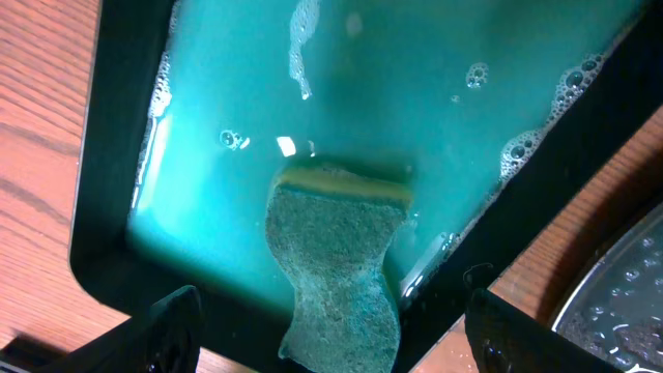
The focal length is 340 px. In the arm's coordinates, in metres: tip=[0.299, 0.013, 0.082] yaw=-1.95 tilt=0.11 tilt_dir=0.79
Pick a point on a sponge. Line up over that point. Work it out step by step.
Sponge: at (337, 211)
Going straight down, the gripper lands at: (345, 214)
Error right in the image ≈ -0.004 m
Error up in the image ≈ 0.002 m
Image right, in the arm's axes = (cos(yaw), sin(yaw)) = (cos(-1.95), sin(-1.95)) = (-0.370, -0.929)
Image up, in the arm's axes = (-sin(yaw), cos(yaw)) = (0.929, -0.370)
Move = error right · image right + error up · image up = -0.004 · (-0.370, -0.929) + 0.002 · (0.929, -0.370) = (0.003, 0.003) m
Goal = tip + move = (0.299, 0.013) + (0.003, 0.003) = (0.302, 0.016) m
Distance to move = √(0.003² + 0.003²) = 0.004 m
Already lined up (within 0.02 m)? 0.004 < 0.02, so yes
